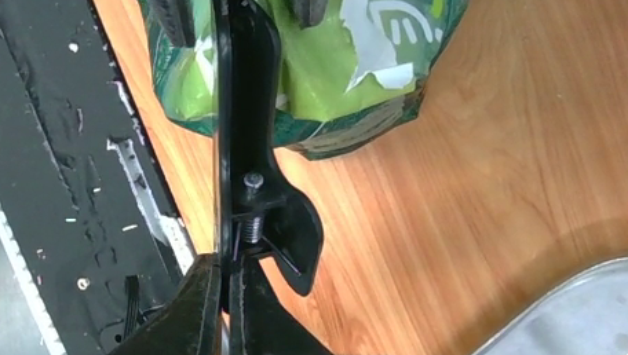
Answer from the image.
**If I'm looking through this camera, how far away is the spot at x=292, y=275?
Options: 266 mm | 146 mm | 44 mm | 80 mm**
146 mm

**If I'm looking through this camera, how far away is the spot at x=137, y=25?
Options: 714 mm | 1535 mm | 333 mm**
333 mm

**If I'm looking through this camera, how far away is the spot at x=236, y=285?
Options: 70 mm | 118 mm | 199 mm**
118 mm

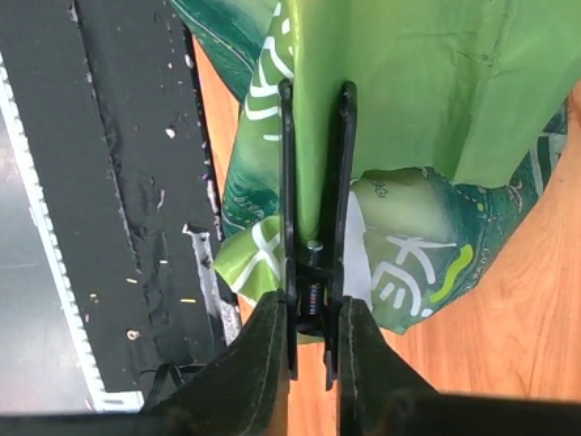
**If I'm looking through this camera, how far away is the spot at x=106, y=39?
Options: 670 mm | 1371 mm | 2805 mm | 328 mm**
328 mm

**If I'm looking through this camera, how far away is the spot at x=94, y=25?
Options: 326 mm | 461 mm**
326 mm

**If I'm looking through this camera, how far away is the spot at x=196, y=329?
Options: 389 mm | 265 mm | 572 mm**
389 mm

